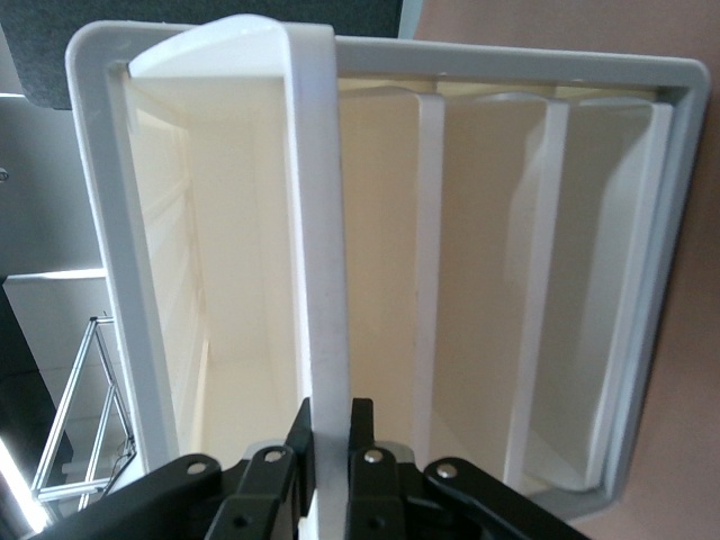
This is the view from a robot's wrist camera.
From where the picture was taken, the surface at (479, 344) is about 11.3 inches away.
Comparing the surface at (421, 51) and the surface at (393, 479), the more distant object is the surface at (421, 51).
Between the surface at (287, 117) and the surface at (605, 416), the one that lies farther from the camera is the surface at (605, 416).
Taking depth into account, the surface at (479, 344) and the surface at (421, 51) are 7.2 inches apart.
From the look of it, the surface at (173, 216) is 10.4 inches from the camera.
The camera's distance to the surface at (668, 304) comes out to 10.2 inches.
